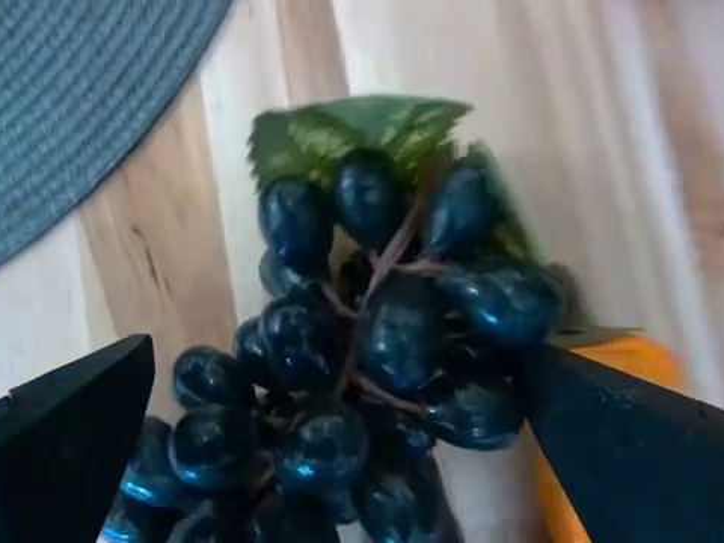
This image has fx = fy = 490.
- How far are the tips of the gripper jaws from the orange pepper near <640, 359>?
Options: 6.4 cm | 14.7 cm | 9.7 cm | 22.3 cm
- 6.4 cm
